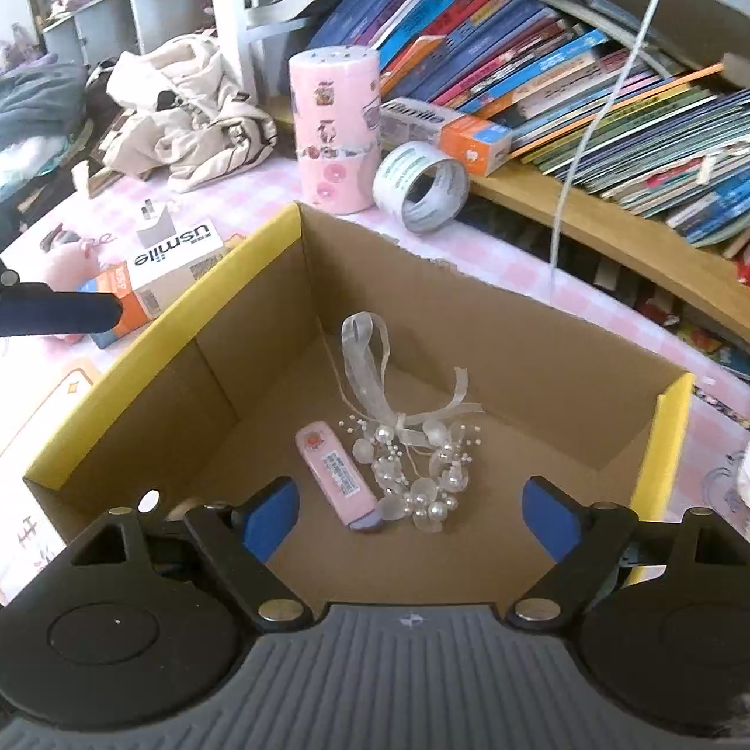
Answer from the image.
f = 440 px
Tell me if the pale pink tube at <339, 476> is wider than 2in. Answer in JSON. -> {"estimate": false}
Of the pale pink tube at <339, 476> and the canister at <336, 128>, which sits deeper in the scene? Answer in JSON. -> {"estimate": "canister"}
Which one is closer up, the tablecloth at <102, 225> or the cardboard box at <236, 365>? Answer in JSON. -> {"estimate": "cardboard box"}
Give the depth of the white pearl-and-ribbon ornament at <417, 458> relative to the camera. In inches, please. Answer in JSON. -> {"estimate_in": 10.3}
